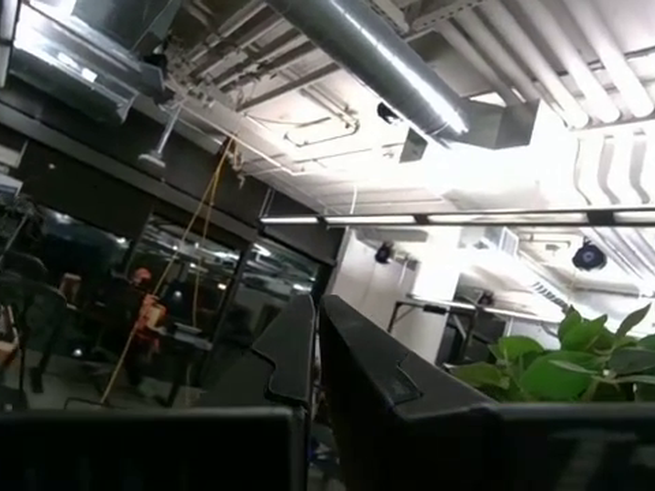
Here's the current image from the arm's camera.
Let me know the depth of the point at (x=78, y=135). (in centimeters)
The point at (x=78, y=135) appears at a camera distance of 385 centimetres.
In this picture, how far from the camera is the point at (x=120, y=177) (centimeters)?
The camera sees the point at (x=120, y=177) at a depth of 402 centimetres.
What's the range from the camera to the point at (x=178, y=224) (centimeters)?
The depth at the point at (x=178, y=224) is 425 centimetres.
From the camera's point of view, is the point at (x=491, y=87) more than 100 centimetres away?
Yes
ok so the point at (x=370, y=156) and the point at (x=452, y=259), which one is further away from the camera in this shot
For the point at (x=370, y=156) versus the point at (x=452, y=259), the deeper object is the point at (x=452, y=259).
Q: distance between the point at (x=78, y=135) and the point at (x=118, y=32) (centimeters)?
A straight line from the point at (x=78, y=135) to the point at (x=118, y=32) would be 147 centimetres long.
